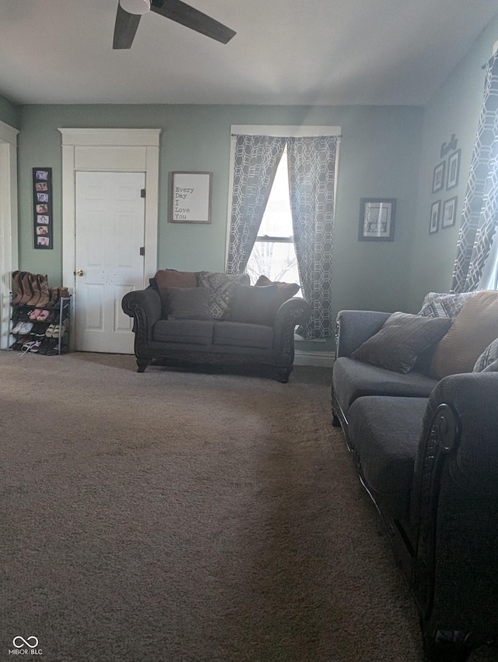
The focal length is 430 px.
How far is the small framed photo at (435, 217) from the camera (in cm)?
379.1
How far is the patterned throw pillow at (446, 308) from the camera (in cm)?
238.9
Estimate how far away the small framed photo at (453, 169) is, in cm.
338.7
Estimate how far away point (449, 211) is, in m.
3.420
